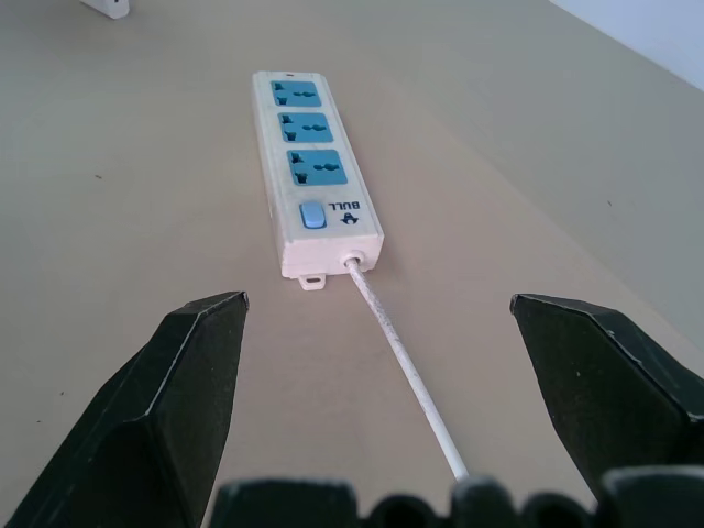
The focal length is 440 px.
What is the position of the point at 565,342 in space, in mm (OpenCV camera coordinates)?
(41, 15, 80)

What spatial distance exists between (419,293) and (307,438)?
0.383 ft

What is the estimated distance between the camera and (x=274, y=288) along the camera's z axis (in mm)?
261

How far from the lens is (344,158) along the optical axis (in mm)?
281

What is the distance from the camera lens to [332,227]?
240mm

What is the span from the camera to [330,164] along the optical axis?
0.904ft

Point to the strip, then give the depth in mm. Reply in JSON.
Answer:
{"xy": [310, 164], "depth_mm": 271}

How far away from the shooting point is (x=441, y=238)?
314 mm

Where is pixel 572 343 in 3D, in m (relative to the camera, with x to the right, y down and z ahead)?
(0.041, 0.015, 0.078)

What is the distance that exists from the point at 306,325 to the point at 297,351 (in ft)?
0.059

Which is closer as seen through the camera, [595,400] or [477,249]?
[595,400]

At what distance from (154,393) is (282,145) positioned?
0.239 metres

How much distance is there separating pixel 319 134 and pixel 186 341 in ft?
0.798

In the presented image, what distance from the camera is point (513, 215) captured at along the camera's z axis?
13.58 inches

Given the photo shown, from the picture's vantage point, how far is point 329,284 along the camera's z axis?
10.65 inches

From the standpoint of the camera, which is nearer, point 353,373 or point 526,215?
point 353,373

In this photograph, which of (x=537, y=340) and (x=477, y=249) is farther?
(x=477, y=249)

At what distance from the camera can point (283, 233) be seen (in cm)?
23.3
